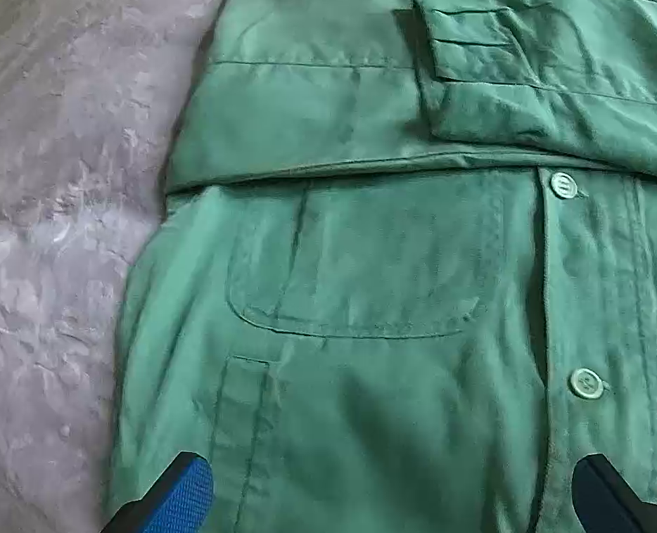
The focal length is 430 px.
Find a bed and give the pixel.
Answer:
(0, 188)

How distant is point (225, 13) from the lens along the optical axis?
0.298 metres

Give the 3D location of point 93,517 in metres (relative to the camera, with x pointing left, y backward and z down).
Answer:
(0.139, -0.192, 0.133)

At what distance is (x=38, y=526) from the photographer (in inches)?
7.73

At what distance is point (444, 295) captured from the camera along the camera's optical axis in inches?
7.50

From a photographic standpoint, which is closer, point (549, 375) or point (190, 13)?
point (549, 375)

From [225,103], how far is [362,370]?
187 millimetres

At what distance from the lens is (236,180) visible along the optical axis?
24.1 cm

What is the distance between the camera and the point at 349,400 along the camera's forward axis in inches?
6.97

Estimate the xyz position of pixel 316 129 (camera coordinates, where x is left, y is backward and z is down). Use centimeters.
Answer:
(0.8, -24.4, -7.9)

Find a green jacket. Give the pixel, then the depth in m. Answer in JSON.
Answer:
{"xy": [455, 344], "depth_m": 0.177}

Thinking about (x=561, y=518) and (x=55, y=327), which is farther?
(x=55, y=327)

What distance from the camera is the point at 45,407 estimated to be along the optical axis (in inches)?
8.81

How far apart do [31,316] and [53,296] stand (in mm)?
25

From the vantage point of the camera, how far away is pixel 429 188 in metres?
0.218

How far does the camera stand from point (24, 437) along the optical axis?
8.56 inches

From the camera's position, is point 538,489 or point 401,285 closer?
point 538,489

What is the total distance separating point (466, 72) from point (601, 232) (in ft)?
0.400
